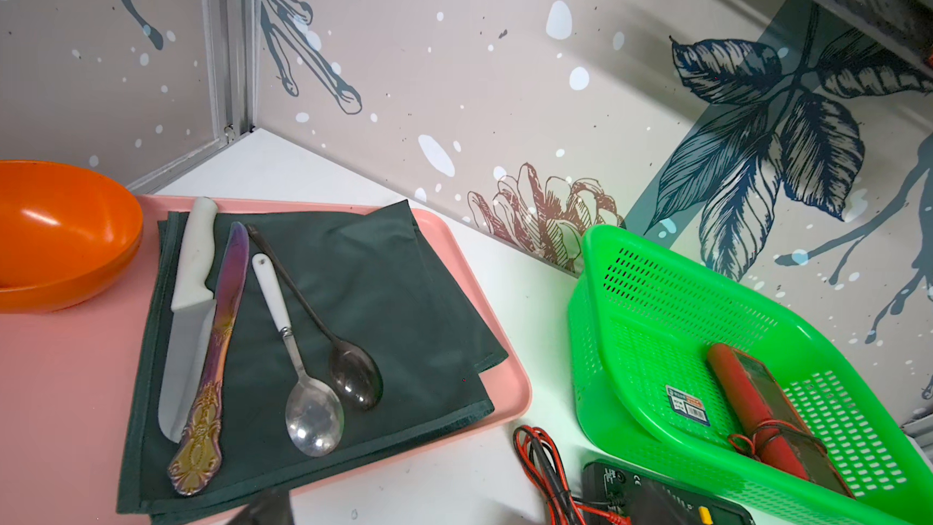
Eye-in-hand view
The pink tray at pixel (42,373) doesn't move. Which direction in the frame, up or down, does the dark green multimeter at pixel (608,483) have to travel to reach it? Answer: up
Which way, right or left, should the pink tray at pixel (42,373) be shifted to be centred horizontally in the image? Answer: right
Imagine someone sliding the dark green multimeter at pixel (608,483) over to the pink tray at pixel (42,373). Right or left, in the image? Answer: left
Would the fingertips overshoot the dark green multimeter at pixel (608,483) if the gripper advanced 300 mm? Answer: yep
